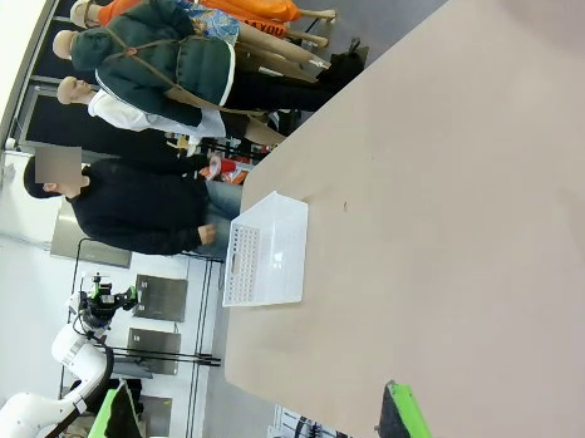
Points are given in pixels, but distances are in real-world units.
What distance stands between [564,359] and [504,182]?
19.4 centimetres

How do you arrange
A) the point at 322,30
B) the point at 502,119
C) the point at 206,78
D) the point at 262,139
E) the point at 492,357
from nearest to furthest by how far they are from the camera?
the point at 492,357 → the point at 502,119 → the point at 206,78 → the point at 262,139 → the point at 322,30

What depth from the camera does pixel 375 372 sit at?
58.7 centimetres

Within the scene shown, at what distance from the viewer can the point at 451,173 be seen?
0.53m

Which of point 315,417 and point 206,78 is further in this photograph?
point 206,78

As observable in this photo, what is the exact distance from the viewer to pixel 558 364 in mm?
343

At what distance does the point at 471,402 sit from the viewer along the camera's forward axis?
0.42 metres

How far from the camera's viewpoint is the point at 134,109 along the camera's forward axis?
87.90 inches

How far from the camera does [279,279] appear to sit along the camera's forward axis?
3.124 ft

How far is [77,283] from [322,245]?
366.3cm

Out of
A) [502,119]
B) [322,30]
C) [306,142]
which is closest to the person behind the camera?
[502,119]

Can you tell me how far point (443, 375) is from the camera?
18.56 inches

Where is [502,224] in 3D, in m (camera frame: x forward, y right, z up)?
(0.444, 0.220, -0.002)

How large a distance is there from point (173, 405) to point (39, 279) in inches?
68.31

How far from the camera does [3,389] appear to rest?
3.31 meters

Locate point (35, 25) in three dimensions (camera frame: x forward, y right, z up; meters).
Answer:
(3.709, -2.456, 1.969)

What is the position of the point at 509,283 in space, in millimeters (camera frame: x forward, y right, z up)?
(419, 218, -60)

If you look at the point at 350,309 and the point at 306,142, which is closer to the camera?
the point at 350,309

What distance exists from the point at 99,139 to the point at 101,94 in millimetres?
2195

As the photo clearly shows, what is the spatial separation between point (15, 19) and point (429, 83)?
4.54 m

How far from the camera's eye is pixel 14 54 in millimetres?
3582

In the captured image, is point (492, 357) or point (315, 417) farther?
point (315, 417)

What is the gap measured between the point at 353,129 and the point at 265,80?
1.61 metres
